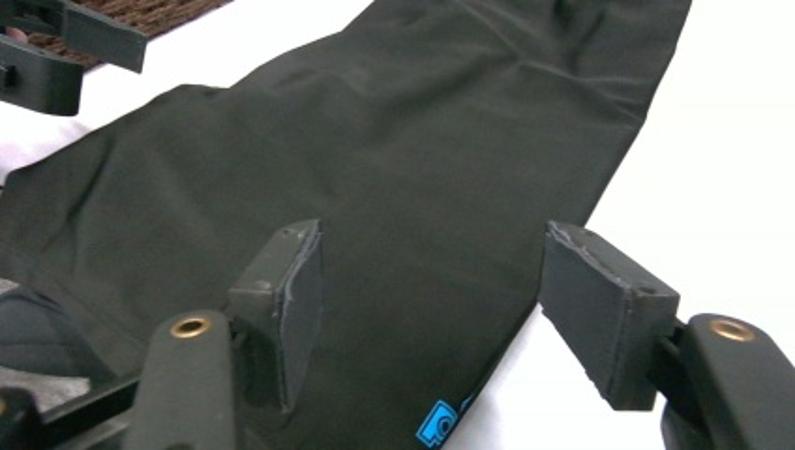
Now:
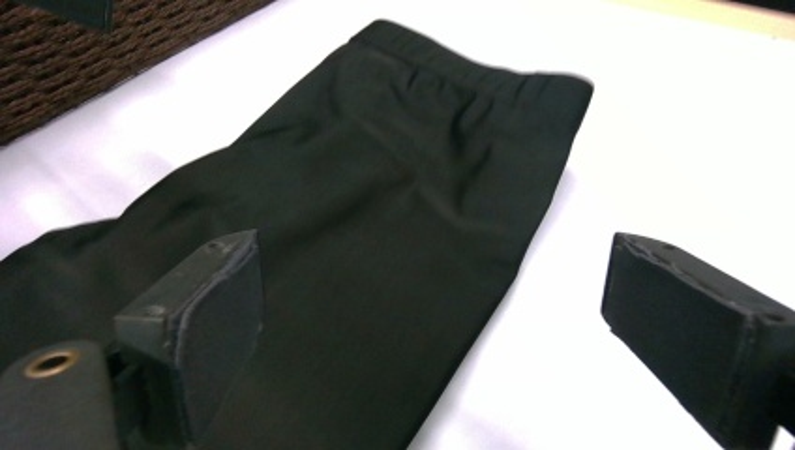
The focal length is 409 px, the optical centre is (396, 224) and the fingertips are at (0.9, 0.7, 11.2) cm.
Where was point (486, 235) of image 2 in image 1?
[606, 90]
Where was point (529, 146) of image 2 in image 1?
[647, 4]
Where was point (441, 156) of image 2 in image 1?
[548, 30]
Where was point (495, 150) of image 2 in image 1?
[609, 14]
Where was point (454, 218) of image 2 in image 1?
[569, 79]
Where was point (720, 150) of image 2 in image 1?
out of view
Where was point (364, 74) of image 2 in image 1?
out of view
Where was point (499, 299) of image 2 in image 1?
[630, 141]
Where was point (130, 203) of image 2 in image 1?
[251, 71]
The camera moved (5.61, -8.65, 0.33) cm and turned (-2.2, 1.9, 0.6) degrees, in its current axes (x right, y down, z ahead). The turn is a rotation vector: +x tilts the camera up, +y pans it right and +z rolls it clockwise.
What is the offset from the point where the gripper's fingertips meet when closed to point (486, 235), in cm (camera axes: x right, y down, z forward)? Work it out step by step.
In image 1: (606, 90)
Lens distortion: small
Corrected for the turn = (606, 90) rotated by (2.2, -1.9, -0.6) degrees = (590, 73)
Shift in y = 73 - 235 = -162 px
Pixels from centre = 73 - 224 = -151 px
Depth = (focal length * move down - pixels from centre * move ahead) / shift = (409 * (-8.65) - (-151) * 0.33) / (-162) = (-3537.85 - (-49.83)) / (-162) = -3488.02 / (-162) = 21.5 cm
Right of the camera = (x - centre x) * depth / focal length = (486 - 396) * 21.5 / 409 = 4.7 cm
Down from the camera = (y - centre y) * depth / focal length = (235 - 224) * 21.5 / 409 = 0.6 cm
From the fingertips = (right, down, depth) - fingertips = (4.7, 0.6, 21.5) - (0.9, 0.7, 11.2) = (3.8, -0.1, 10.3) cm
Is that point where the fingertips would close? no
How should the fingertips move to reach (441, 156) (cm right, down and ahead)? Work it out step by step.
In image 1: (548, 30)
Lens distortion: small
Corrected for the turn = (548, 30) rotated by (2.2, -1.9, -0.6) degrees = (533, 11)
Shift in y = 11 - 156 = -145 px
Pixels from centre = 11 - 224 = -213 px
Depth = (focal length * move down - pixels from centre * move ahead) / shift = (409 * (-8.65) - (-213) * 0.33) / (-145) = (-3537.85 - (-70.29)) / (-145) = -3467.56 / (-145) = 23.9 cm
Right of the camera = (x - centre x) * depth / focal length = (441 - 396) * 23.9 / 409 = 2.6 cm
Down from the camera = (y - centre y) * depth / focal length = (156 - 224) * 23.9 / 409 = -4.0 cm
From the fingertips = (right, down, depth) - fingertips = (2.6, -4.0, 23.9) - (0.9, 0.7, 11.2) = (1.7, -4.7, 12.7) cm
Is that point where the fingertips would close? no
